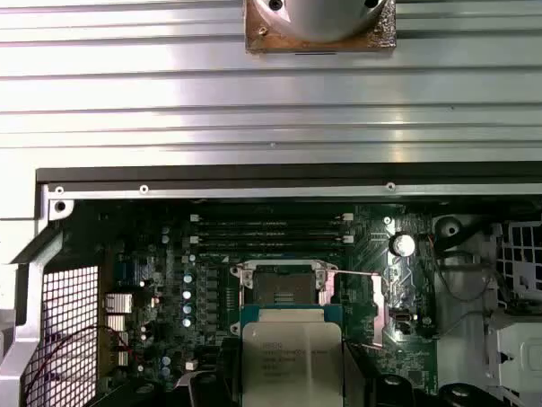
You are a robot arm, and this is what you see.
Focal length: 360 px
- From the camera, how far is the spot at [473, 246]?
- 35.7 centimetres, roughly.
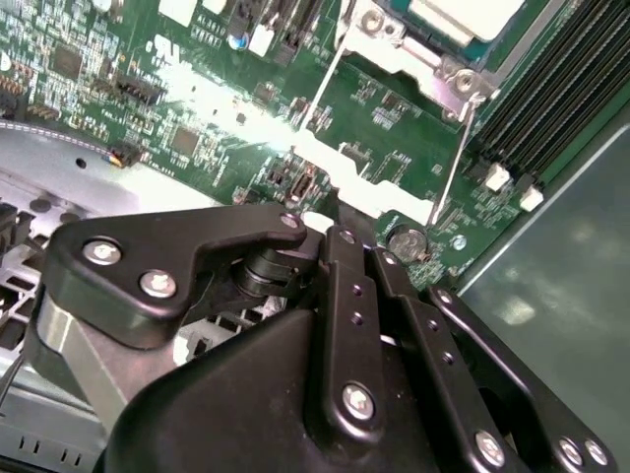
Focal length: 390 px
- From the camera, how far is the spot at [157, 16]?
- 15.9 centimetres, roughly.
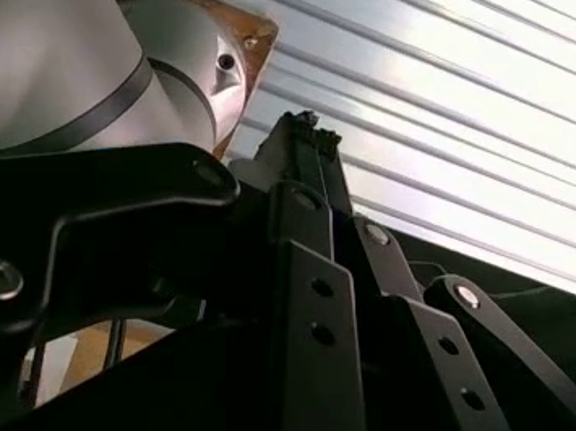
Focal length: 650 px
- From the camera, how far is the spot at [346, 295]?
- 9.7 centimetres, roughly.
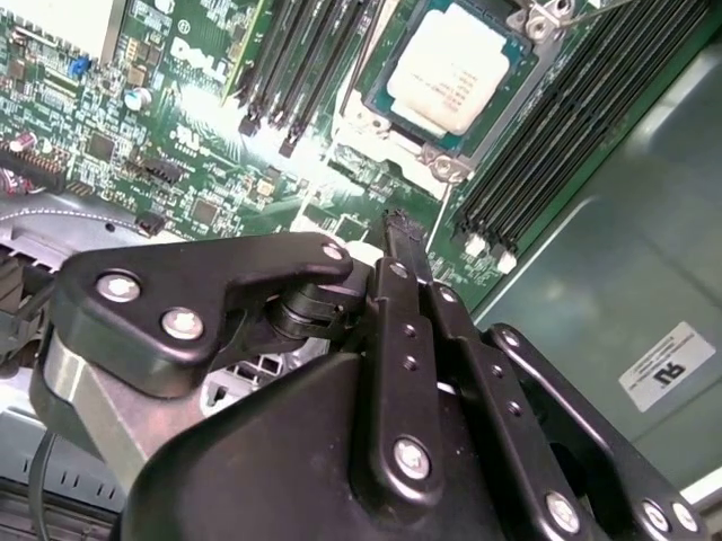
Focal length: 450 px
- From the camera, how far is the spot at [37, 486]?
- 19.8 centimetres, roughly.
